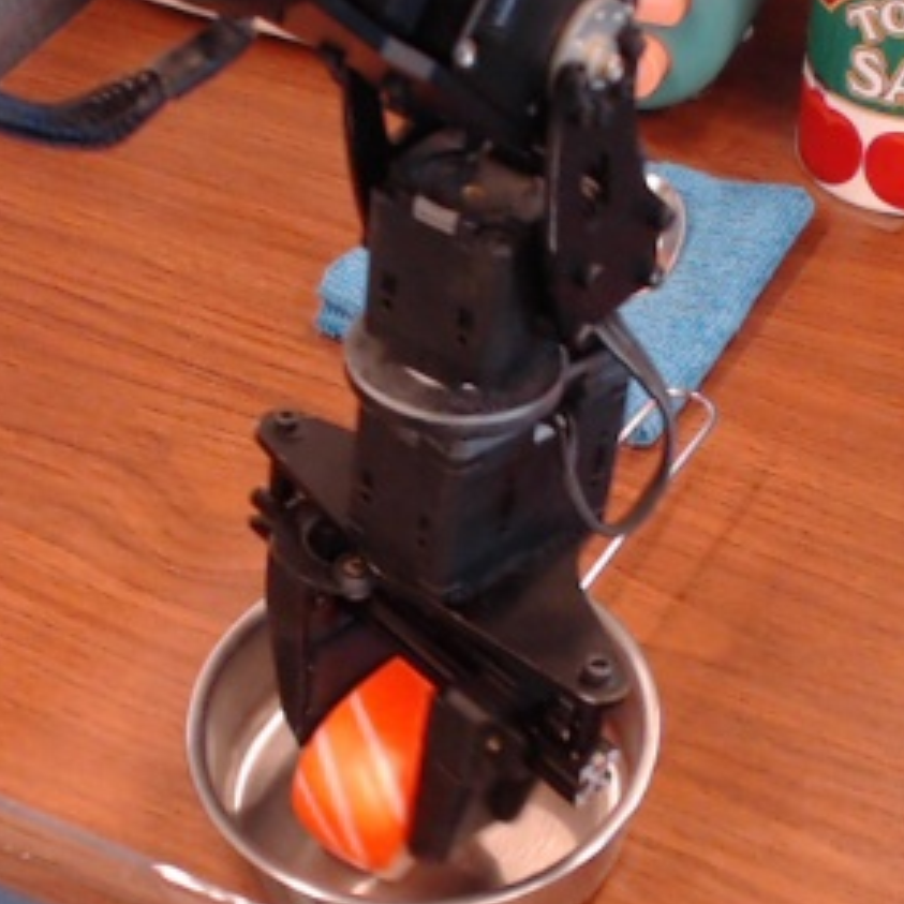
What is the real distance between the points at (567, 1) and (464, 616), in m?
0.12
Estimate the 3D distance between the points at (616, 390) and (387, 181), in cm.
6.6
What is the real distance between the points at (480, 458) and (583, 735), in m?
0.06
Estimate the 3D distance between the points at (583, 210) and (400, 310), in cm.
4.0
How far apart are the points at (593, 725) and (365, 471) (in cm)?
6.3
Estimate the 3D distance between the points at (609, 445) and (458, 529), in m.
0.04
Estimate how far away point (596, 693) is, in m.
0.35
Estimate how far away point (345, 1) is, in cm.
24.9
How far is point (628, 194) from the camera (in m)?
0.33
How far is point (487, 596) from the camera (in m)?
0.37
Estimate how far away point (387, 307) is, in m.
0.34
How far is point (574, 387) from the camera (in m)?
0.36
